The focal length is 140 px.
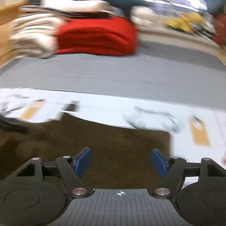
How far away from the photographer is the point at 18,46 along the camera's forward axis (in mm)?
986

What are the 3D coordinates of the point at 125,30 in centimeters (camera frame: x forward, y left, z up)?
(80.3, -7.4, 54.1)

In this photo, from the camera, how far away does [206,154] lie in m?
0.318

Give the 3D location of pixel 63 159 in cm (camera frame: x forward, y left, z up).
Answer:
(8.9, 3.4, -3.2)

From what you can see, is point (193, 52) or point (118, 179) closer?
point (118, 179)

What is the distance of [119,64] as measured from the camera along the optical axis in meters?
0.768

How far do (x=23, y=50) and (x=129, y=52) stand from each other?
963mm

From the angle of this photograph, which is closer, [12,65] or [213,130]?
[213,130]

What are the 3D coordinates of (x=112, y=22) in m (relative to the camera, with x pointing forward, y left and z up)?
(0.792, 0.014, 0.596)

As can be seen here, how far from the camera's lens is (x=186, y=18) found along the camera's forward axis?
1.121 meters

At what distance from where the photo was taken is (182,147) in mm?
344

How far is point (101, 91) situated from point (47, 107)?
0.220 m

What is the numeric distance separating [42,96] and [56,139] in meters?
0.314

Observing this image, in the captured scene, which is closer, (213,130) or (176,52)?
(213,130)

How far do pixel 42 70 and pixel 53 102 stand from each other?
0.384 meters

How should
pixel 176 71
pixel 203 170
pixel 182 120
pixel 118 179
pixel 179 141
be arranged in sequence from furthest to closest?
pixel 176 71 > pixel 182 120 > pixel 179 141 > pixel 118 179 > pixel 203 170

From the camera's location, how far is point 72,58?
2.802 ft

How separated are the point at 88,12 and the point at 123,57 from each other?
45.3 cm

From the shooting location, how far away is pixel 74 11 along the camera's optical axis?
32.69 inches

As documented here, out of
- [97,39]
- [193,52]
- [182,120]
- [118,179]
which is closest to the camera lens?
[118,179]

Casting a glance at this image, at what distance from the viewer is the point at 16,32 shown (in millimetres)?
909

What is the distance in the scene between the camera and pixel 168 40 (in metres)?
1.202

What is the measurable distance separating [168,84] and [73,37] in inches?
28.20
